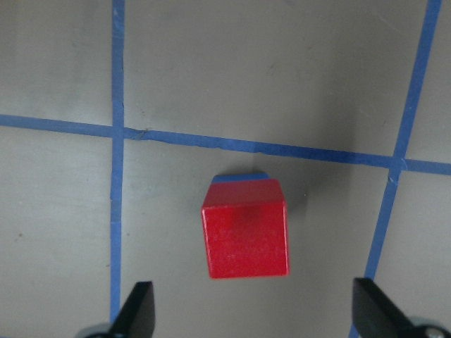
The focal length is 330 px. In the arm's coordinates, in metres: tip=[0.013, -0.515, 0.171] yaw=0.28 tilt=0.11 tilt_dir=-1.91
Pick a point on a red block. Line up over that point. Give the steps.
Red block: pixel (245, 237)
Spot straight below the gripper: (250, 254)
Error right in the image ≈ -0.002 m
Error up in the image ≈ 0.011 m
Image right, in the arm's axes = (cos(yaw), sin(yaw)) = (cos(0.28), sin(0.28)) = (0.961, 0.276)
Image up, in the arm's axes = (-sin(yaw), cos(yaw)) = (-0.276, 0.961)
Move = error right · image right + error up · image up = -0.002 · (0.961, 0.276) + 0.011 · (-0.276, 0.961) = (-0.005, 0.010) m
New position = tip + move = (0.013, -0.515) + (-0.005, 0.010) = (0.008, -0.505) m
Length of the move = √((-0.005)² + 0.010²) = 0.011 m
Lined up already (within 0.02 m)? 0.011 < 0.02, so yes
